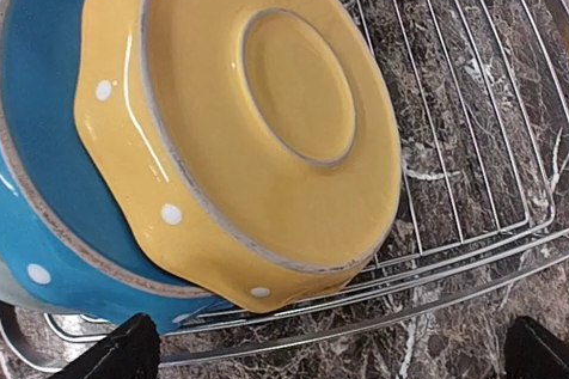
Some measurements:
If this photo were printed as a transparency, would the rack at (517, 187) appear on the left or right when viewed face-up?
right
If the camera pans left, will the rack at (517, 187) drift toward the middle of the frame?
no
